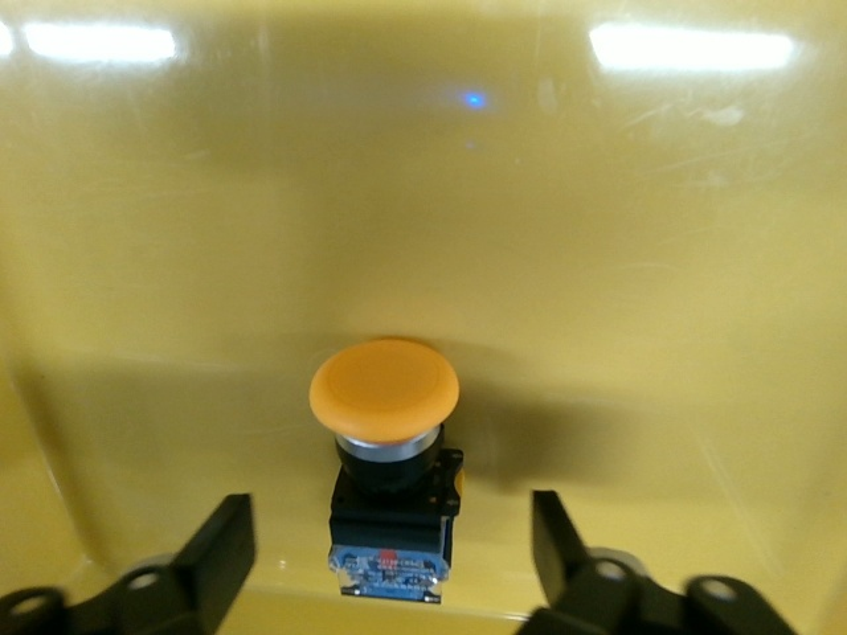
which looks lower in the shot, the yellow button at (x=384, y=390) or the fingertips the fingertips
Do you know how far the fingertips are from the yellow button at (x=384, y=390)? 5.3 centimetres
